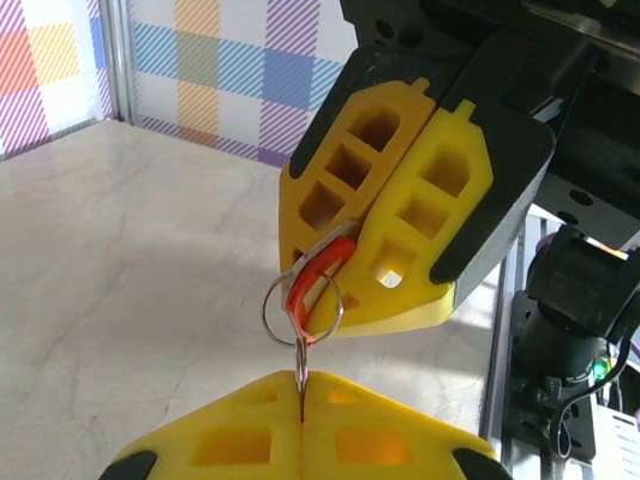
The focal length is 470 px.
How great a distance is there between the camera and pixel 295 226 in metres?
0.12

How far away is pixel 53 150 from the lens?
0.72m

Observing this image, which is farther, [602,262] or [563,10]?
[602,262]

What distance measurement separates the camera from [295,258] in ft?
0.39

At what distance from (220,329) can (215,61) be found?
1.753 ft

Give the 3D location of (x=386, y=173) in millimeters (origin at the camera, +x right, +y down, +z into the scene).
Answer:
(15, -15, 108)

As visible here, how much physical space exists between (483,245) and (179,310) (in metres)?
0.42

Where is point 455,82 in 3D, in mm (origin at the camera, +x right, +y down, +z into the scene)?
(29, -34, 102)

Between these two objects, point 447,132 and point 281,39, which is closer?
point 447,132

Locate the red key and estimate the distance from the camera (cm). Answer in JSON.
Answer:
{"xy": [321, 270], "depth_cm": 10.4}

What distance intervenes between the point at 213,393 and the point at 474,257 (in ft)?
1.13

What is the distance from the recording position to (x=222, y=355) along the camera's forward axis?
1.416 ft

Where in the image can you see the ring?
(303, 306)

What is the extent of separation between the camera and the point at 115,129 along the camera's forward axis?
0.82 meters

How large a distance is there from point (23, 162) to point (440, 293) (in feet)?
2.47

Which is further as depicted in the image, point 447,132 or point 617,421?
point 617,421

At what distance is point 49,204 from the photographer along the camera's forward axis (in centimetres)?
59.5

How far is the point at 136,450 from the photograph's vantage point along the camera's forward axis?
0.213 ft

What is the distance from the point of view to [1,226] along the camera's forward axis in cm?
54.6
